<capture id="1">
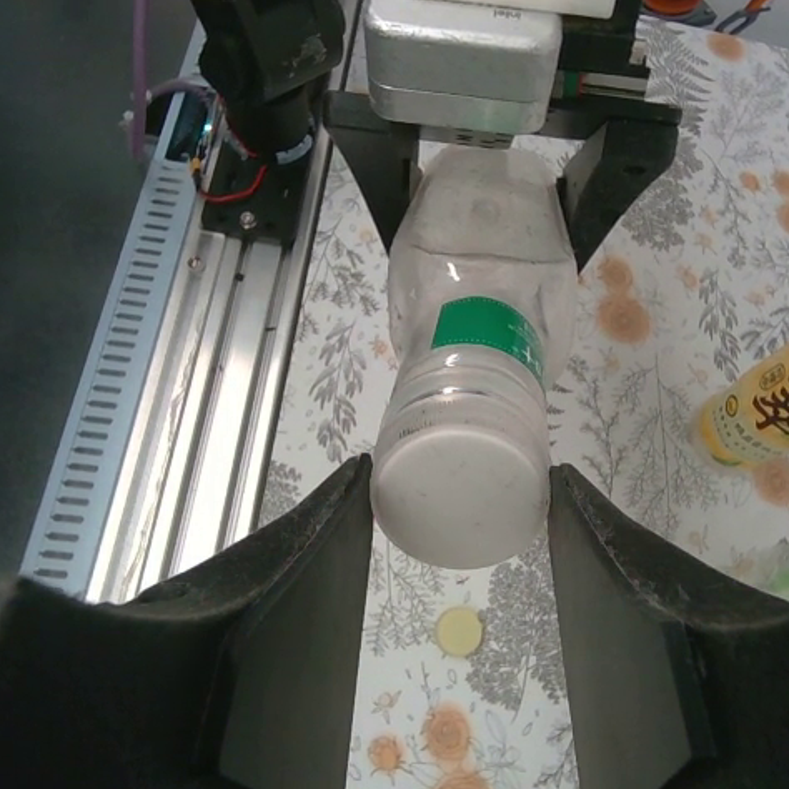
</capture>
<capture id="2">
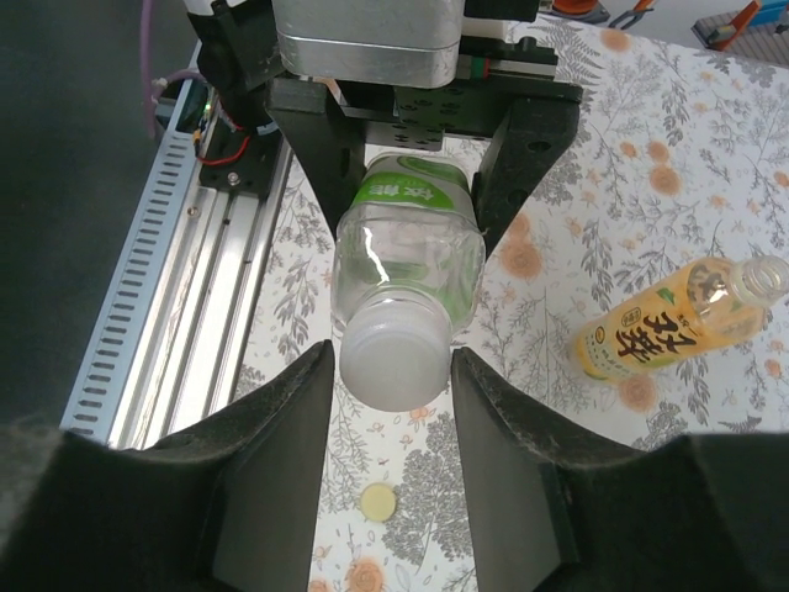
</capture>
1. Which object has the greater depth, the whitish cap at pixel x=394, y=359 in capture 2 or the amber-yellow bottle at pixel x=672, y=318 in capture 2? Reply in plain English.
The amber-yellow bottle, I'd say.
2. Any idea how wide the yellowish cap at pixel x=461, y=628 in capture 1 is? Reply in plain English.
Roughly 2.9 centimeters.
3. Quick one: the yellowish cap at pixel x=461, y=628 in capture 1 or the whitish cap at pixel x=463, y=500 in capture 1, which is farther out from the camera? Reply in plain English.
The yellowish cap is more distant.
